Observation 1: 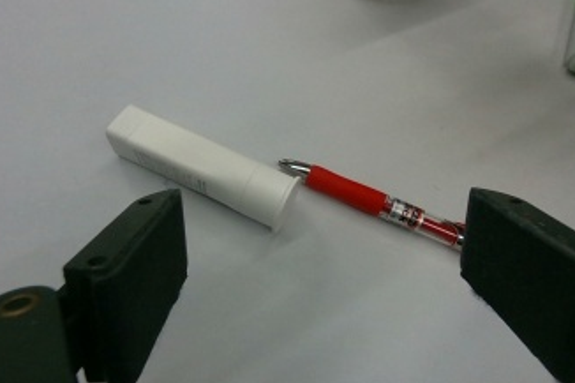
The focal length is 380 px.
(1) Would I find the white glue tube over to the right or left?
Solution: left
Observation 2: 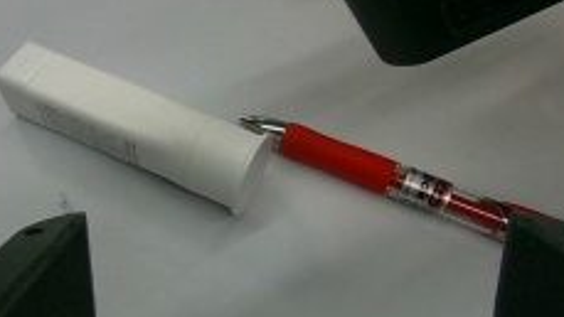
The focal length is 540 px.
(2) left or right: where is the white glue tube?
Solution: left
